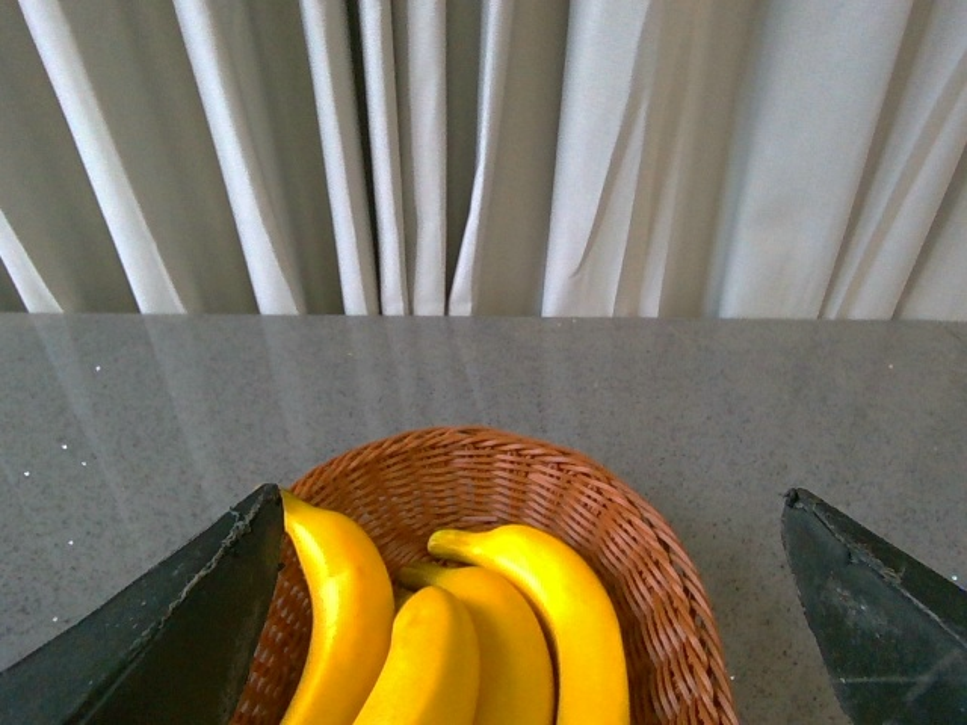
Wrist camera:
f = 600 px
which direction should the robot hand go, and how much, to face the banana near [552, 574] straight on
A: 2.6 cm left, 17.3 cm up B: 2.6 cm right, 17.3 cm down C: 2.6 cm left, 17.3 cm down D: 2.6 cm right, 17.3 cm up
B
How much does the wrist need to advance for the fingertips to be even with the banana near [552, 574]?
A: 19.4 cm B: 13.6 cm
B
hmm, the brown woven wicker basket near [420, 482]... left of my hand or right?
A: left B: right
A
